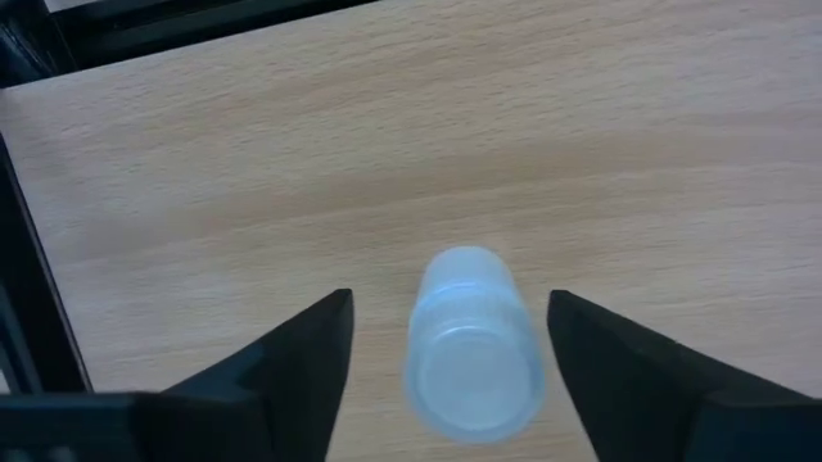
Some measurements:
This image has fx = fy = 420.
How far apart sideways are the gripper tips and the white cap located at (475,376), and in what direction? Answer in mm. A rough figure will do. 3 right
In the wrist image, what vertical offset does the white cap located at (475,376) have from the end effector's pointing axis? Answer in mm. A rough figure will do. 4 down
